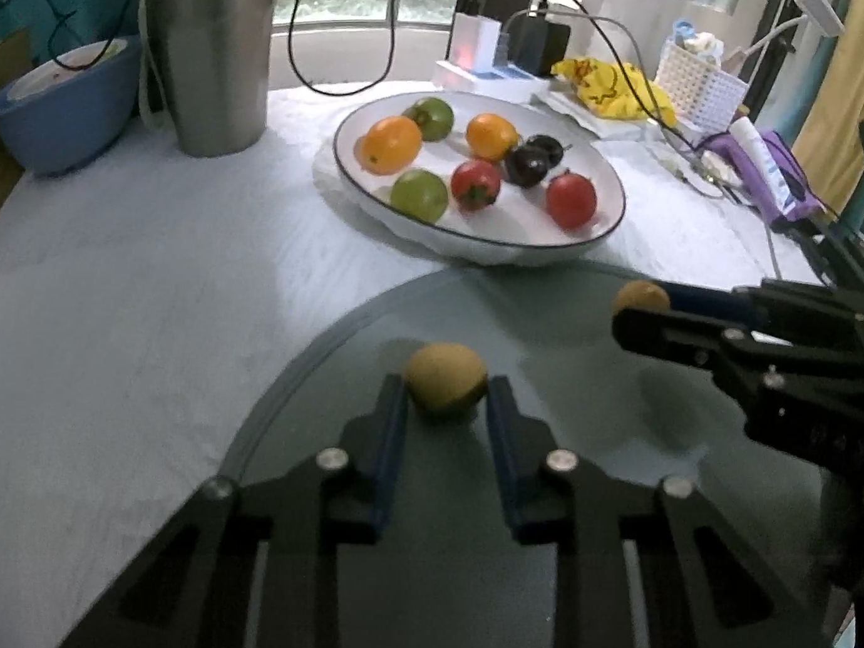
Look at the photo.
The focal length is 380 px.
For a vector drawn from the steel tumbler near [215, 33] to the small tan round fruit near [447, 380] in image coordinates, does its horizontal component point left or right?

Right.

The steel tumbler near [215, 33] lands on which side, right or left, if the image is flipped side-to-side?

Right.

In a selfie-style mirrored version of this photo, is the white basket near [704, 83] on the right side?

No.

